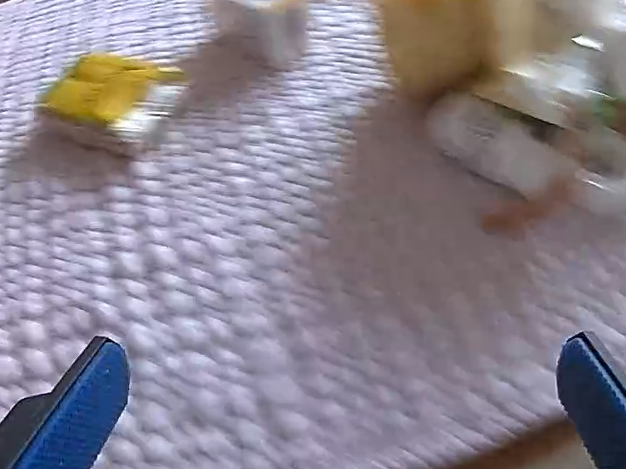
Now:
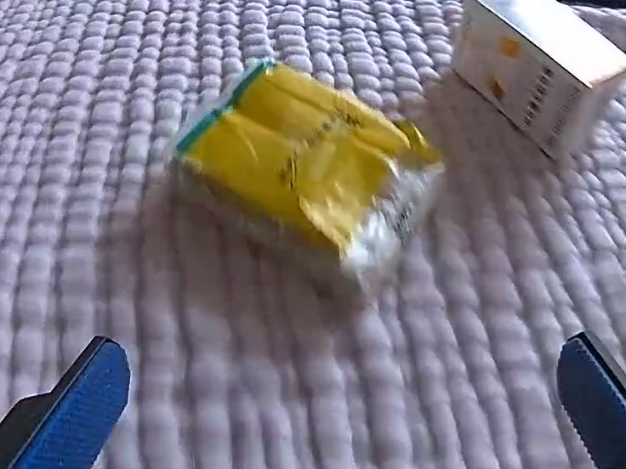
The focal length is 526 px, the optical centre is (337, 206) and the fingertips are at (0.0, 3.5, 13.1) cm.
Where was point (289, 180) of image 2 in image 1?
[91, 101]
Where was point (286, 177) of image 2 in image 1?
[89, 100]
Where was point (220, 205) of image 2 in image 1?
[63, 123]
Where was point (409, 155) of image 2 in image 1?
[165, 78]
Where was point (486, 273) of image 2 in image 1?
[215, 131]
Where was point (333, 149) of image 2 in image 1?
[115, 82]
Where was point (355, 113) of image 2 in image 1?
[132, 64]
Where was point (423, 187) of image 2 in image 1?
[175, 93]
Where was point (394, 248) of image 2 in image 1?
[154, 125]
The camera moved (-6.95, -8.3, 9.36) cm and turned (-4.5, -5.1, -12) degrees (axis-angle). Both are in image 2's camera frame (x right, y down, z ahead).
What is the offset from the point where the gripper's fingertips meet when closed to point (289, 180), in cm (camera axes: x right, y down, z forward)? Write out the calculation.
In image 1: (91, 101)
Lens distortion: too large to triangulate
Depth ≈ 13.9 cm
Right of the camera = (x - centre x) * depth / focal length = (289 - 337) * 13.9 / 526 = -1.3 cm
Down from the camera = (y - centre y) * depth / focal length = (180 - 206) * 13.9 / 526 = -0.7 cm
Offset = (right, down, depth) - fingertips = (-1.3, -0.7, 13.9) - (0.0, 3.5, 13.1) = (-1.3, -4.2, 0.8) cm
Between the fingers? no
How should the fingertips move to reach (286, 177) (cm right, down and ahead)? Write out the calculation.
In image 1: (89, 100)
Lens distortion: too large to triangulate
Depth ≈ 13.9 cm
Right of the camera = (x - centre x) * depth / focal length = (286 - 337) * 13.9 / 526 = -1.3 cm
Down from the camera = (y - centre y) * depth / focal length = (177 - 206) * 13.9 / 526 = -0.8 cm
Offset = (right, down, depth) - fingertips = (-1.3, -0.8, 13.9) - (0.0, 3.5, 13.1) = (-1.3, -4.3, 0.8) cm
Between the fingers? no
